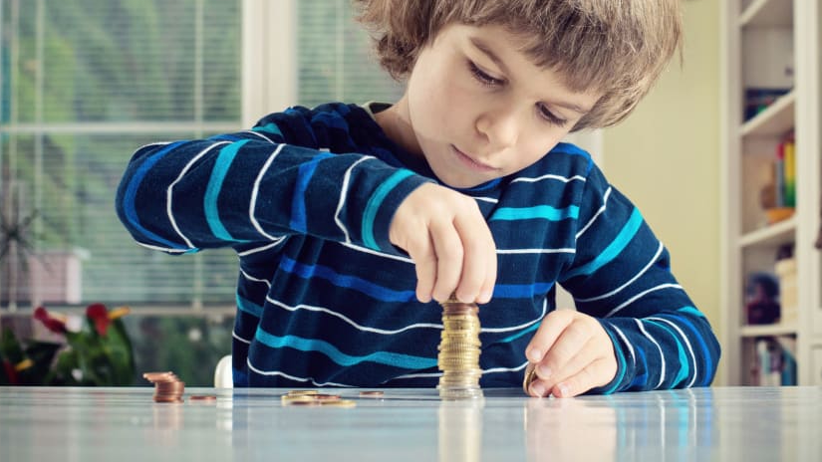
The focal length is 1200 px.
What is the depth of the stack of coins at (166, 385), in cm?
70.0
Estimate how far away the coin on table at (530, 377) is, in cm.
85.8
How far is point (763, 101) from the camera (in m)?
4.184
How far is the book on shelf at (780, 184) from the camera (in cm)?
386.9
